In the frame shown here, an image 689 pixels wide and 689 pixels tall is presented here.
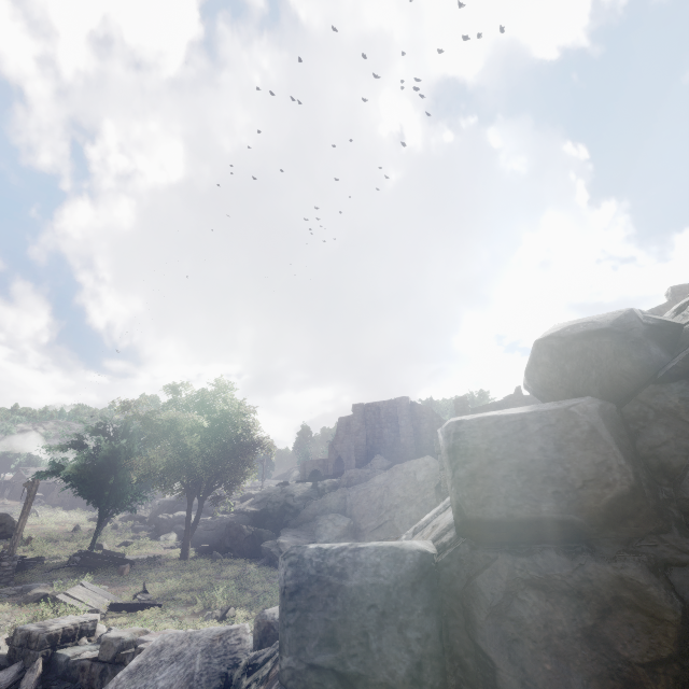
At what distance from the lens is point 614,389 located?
4.32 feet

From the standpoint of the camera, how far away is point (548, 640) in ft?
3.55

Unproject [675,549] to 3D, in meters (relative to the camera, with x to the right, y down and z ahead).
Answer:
(1.00, 0.62, 1.04)

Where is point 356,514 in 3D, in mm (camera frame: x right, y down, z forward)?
(957, 13104, 26625)

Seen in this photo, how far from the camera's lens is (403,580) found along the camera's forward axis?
4.17ft

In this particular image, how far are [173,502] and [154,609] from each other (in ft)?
132

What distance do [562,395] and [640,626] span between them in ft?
2.48

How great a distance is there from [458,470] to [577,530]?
40 cm

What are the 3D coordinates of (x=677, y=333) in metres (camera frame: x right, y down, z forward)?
(1.36, -0.05, 1.41)

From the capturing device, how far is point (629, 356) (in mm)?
1309

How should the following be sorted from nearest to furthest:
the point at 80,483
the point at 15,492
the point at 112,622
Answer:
the point at 112,622 < the point at 80,483 < the point at 15,492

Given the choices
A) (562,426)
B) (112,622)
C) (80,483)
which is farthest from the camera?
(80,483)

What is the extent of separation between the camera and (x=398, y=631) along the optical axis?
122cm

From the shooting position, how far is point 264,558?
79.4 ft

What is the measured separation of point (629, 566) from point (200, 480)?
2946cm

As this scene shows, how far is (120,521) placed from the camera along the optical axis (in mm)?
53062

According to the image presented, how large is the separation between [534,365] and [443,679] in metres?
1.23

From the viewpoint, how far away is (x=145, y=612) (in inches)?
518

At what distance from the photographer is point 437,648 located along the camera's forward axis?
3.88 feet

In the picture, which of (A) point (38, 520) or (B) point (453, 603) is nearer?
(B) point (453, 603)

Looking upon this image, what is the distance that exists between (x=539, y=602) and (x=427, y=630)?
0.39 meters

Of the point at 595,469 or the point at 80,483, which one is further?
the point at 80,483

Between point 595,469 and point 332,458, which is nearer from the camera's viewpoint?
point 595,469
